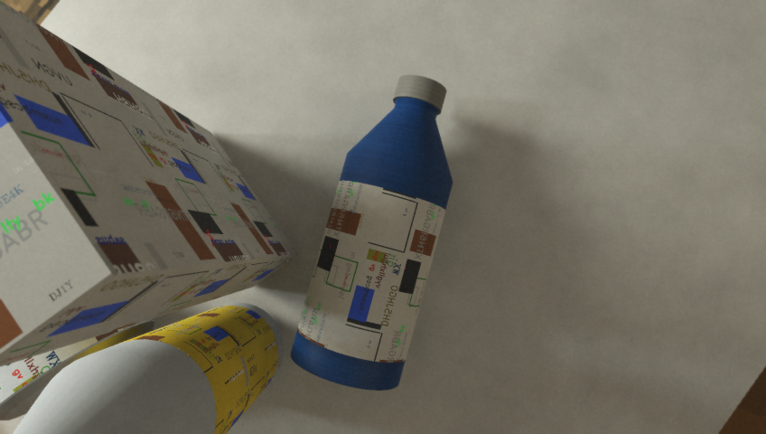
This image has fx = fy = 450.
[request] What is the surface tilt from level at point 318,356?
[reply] 26 deg
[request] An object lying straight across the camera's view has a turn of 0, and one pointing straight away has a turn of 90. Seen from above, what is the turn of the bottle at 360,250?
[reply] 75 deg
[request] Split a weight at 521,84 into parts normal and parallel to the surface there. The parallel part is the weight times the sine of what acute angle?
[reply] 0 deg
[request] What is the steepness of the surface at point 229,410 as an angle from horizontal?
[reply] 90 deg
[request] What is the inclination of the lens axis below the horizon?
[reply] 86 deg
